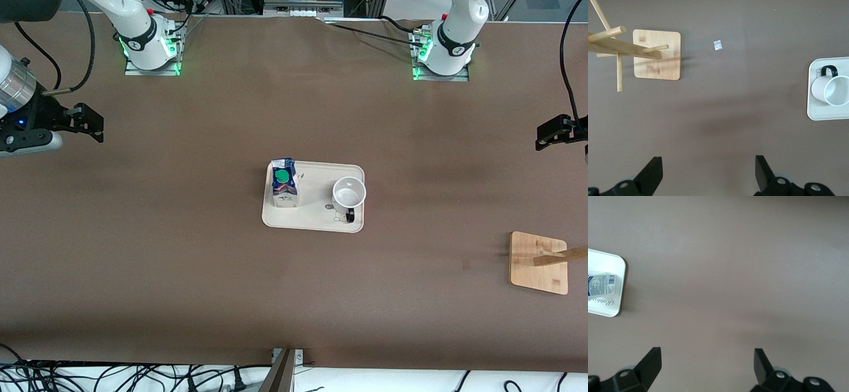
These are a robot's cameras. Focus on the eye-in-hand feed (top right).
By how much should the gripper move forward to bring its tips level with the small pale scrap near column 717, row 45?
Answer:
0.388 meters
